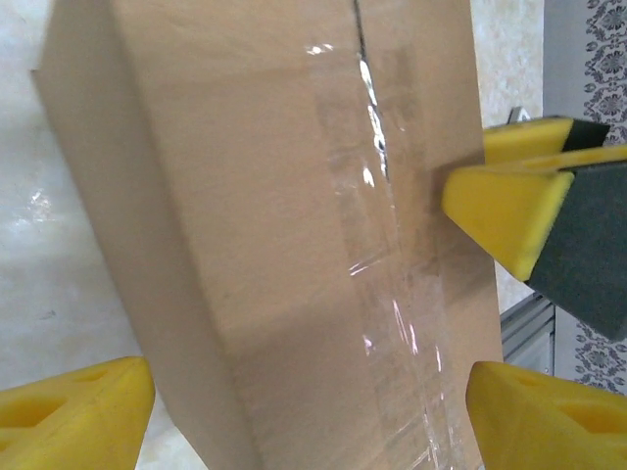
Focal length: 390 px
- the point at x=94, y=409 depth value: 7.0 cm.
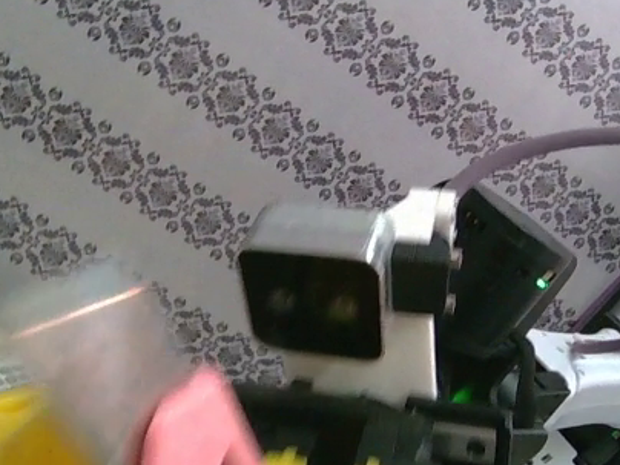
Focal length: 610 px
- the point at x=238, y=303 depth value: 74.8 cm.
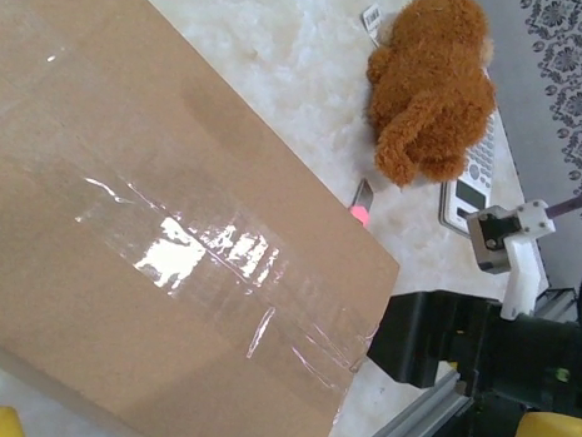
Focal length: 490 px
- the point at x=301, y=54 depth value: 47.3 cm.
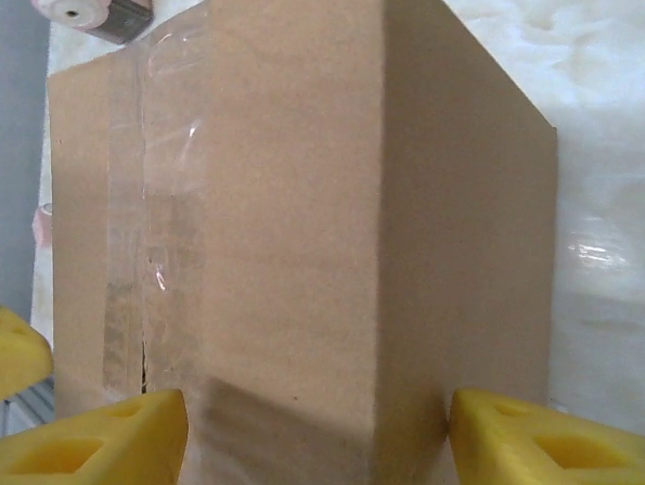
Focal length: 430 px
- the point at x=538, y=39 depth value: 20.6 cm.
